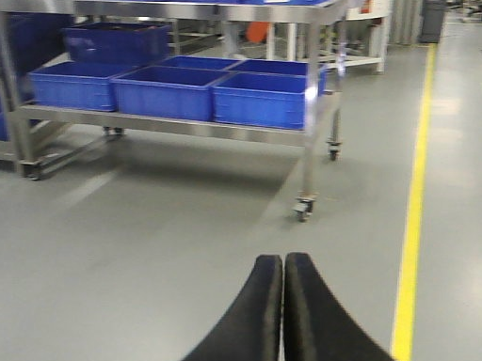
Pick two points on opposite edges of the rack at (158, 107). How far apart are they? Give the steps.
Actual size ≈ 165.2 cm
Edges: (9, 111), (340, 104)
Size in the image = √((340 − 9)² + (111 − 104)²) = 331 px
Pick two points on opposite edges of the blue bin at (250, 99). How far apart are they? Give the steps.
Actual size ≈ 40.1 cm
Edges: (215, 97), (304, 103)
Size in the image = √((304 − 215)² + (103 − 97)²) = 89 px
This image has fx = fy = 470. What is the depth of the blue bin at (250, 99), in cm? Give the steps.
Depth = focal length × actual size / size in the image = 470 × 40.1 / 89 = 211.8 cm
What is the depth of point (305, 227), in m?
1.999
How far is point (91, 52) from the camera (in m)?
2.500
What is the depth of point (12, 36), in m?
2.221
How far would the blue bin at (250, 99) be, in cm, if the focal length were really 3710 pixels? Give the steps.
Depth = focal length × actual size / size in the image = 3710 × 40.1 / 89 = 1671.6 cm
